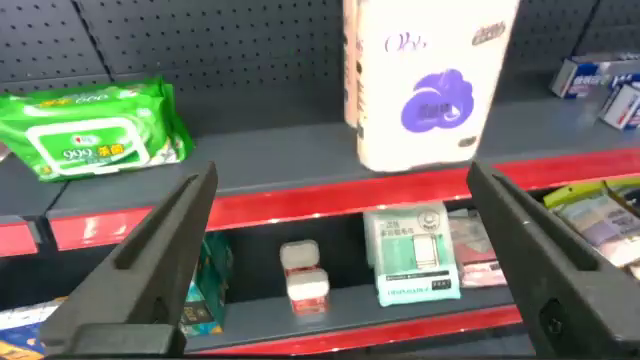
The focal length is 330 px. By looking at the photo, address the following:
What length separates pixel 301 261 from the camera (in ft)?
2.307

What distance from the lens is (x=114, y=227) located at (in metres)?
0.386

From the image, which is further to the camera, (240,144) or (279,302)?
(279,302)

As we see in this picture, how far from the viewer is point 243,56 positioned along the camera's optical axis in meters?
0.580

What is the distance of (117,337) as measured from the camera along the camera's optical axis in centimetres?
6.5

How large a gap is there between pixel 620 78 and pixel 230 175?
60.4 centimetres

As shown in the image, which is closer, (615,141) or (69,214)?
(69,214)

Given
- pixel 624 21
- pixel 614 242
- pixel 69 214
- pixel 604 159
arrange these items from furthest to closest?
pixel 614 242 → pixel 624 21 → pixel 604 159 → pixel 69 214

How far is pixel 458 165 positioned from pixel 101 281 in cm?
40.5

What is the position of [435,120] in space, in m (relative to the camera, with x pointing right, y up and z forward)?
(0.130, 0.074, 0.374)

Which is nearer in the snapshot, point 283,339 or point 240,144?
point 240,144

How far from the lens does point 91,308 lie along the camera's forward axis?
71mm

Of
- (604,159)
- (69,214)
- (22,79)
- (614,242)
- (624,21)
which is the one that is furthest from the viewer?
(614,242)

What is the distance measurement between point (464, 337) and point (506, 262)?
108.8 centimetres

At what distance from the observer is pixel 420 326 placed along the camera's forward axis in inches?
26.67

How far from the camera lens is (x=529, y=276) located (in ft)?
0.307

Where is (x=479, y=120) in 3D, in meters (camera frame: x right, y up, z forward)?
(0.185, 0.076, 0.385)

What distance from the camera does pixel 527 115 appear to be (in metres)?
0.485

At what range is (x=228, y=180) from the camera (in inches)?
16.02

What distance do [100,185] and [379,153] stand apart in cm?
35.2

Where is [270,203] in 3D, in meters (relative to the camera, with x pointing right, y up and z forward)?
(-0.062, -0.022, 0.397)

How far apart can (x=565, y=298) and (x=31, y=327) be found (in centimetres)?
77.0

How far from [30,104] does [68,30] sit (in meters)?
0.224
